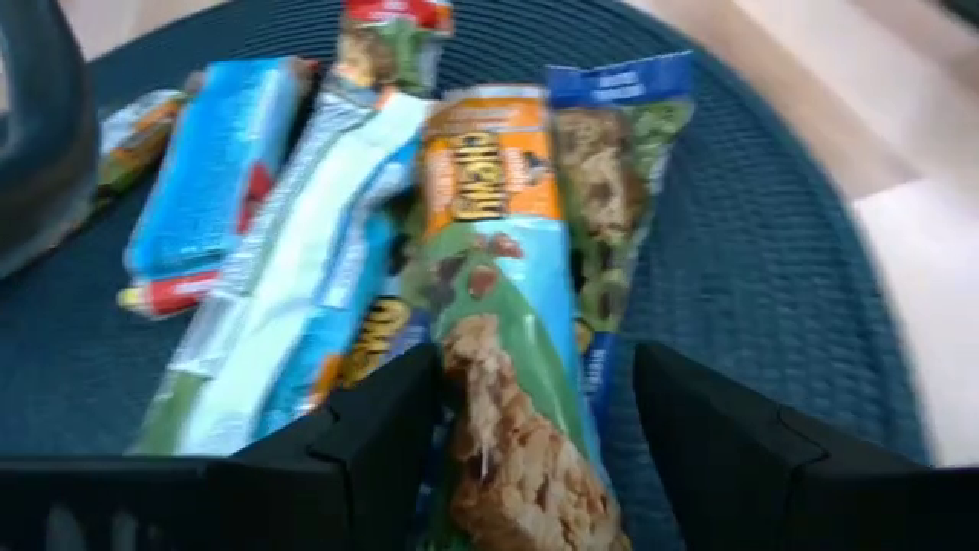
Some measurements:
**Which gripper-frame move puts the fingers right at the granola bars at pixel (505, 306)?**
left 0.3 inches, up 0.7 inches and back 0.2 inches

